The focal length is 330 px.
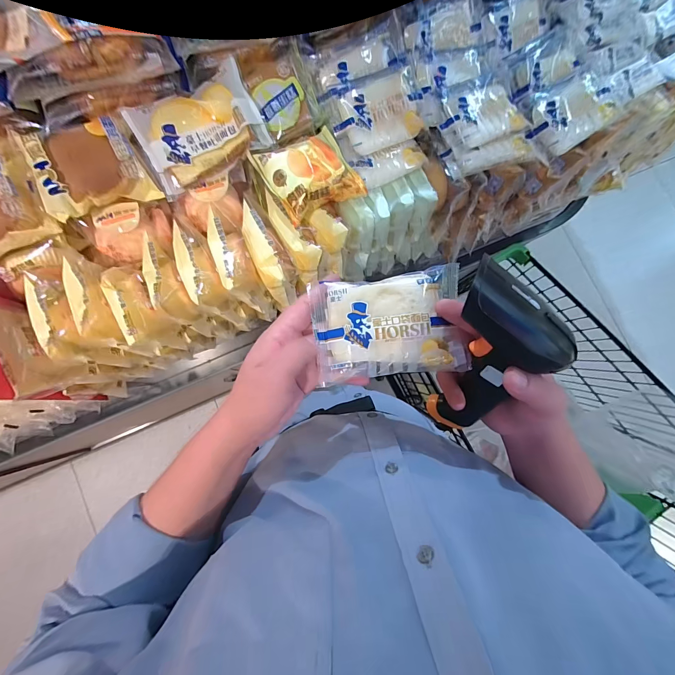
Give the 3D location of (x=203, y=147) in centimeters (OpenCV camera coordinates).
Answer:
(-15.7, -22.1, 38.4)

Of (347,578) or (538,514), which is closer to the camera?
(347,578)

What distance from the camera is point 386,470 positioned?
0.293 m

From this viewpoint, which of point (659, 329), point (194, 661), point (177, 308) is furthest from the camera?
point (659, 329)

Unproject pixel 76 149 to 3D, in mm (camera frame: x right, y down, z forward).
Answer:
(-267, -192, 337)

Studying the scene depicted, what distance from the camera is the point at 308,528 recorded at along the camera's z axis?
24.9cm

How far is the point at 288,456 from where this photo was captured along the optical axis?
1.076 feet

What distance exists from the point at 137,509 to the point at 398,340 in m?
0.266

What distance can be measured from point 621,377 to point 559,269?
38.42 inches

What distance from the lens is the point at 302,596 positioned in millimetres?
197

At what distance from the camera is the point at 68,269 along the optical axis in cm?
38.4

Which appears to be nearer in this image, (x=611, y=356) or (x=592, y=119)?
(x=592, y=119)

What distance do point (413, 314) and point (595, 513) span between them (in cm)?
25.8

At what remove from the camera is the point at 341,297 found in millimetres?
279

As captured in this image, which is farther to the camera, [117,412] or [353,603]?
[117,412]

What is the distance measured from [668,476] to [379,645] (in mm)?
708

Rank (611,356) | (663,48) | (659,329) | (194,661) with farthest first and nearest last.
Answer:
1. (659,329)
2. (611,356)
3. (663,48)
4. (194,661)

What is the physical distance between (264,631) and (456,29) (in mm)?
625

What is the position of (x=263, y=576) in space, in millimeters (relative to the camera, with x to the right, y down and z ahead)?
(-48, 155, 214)

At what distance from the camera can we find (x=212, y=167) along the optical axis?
0.386 m

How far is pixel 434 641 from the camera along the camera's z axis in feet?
0.581

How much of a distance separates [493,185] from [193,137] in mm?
381

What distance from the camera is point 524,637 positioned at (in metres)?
0.179
